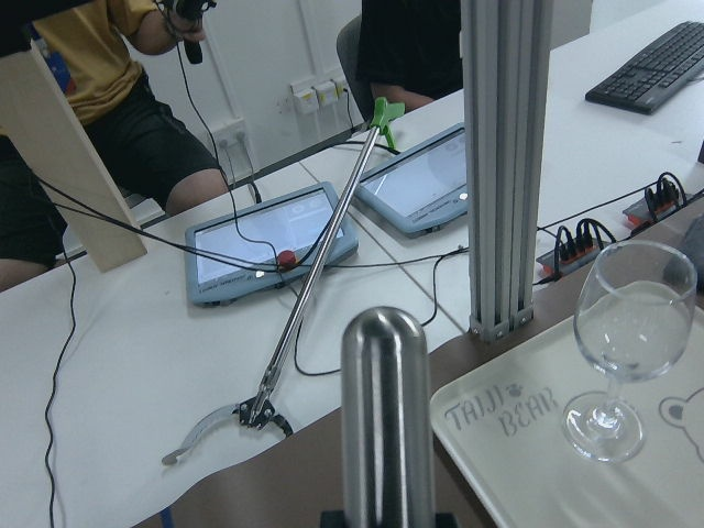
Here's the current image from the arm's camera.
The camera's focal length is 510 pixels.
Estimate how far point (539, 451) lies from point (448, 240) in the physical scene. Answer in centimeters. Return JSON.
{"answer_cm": 45.6}
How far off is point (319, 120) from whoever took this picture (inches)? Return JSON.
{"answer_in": 97.7}
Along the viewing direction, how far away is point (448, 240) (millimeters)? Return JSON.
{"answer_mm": 870}
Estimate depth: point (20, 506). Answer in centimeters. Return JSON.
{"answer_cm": 63.9}
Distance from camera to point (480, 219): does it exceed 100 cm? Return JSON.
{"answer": false}
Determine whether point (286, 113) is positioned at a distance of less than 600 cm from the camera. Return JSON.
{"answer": true}
